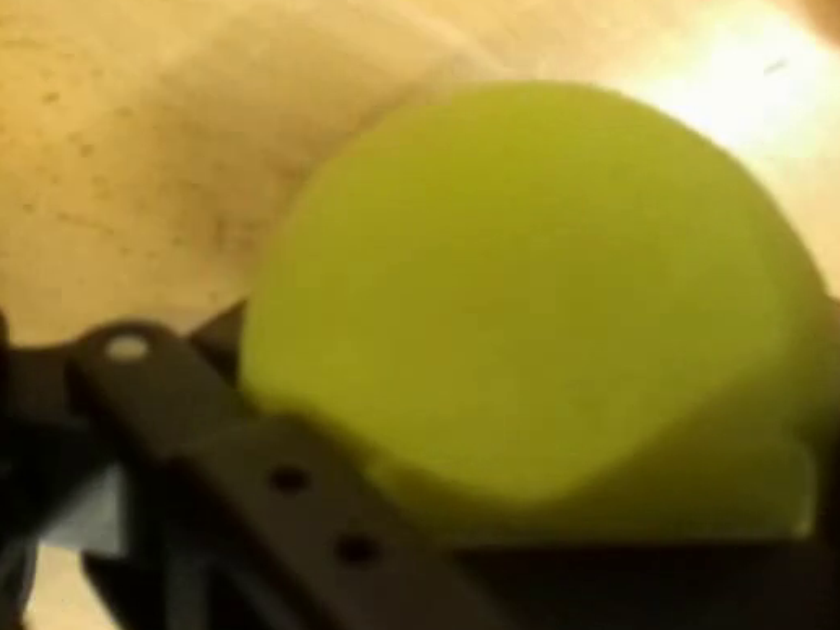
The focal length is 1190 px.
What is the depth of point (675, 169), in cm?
11.8
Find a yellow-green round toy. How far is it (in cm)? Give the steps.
Position in the image: (538, 288)
Endpoints: (246, 314), (839, 314)
Apparent size = 839 - 246 = 593 px
Physical size ~ 5.7 cm
Depth = focal length * physical size / apparent size = 1190 * 5.7 / 593 = 11.4 cm
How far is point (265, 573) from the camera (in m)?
0.086
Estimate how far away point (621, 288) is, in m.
0.111
